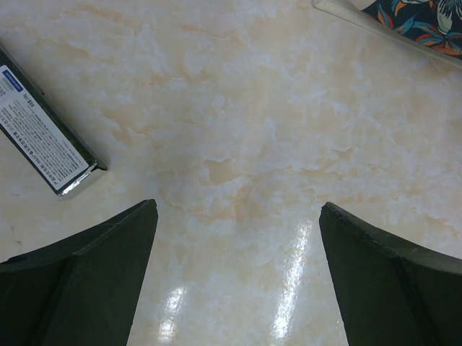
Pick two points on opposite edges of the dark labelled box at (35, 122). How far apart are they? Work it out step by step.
Real span: about 4.5 cm
Opposite edges: (12, 142), (51, 109)
Span in the image = sqrt((51 - 12)^2 + (142 - 109)^2) = 51 px
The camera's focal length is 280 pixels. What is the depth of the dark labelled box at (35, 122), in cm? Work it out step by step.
Depth = focal length * real span / span in the image = 280 * 4.5 / 51 = 24.7 cm
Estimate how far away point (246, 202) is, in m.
0.315
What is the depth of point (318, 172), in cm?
33.0
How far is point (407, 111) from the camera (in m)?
0.352
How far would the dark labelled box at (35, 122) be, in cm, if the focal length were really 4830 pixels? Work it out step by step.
Depth = focal length * real span / span in the image = 4830 * 4.5 / 51 = 426.2 cm
